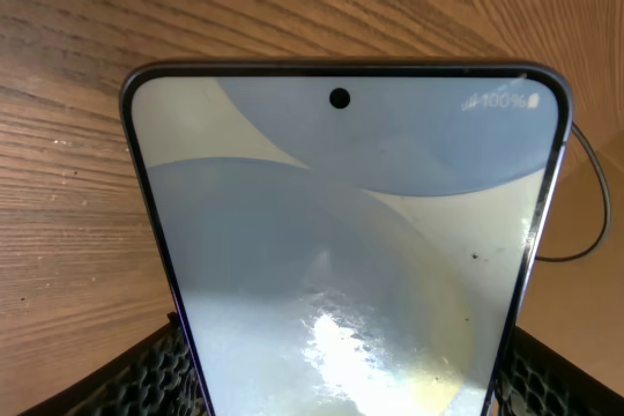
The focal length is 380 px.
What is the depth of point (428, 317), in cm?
8.3
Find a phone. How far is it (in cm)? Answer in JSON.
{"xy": [348, 178], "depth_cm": 6.9}
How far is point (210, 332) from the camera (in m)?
0.088
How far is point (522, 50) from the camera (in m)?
0.296
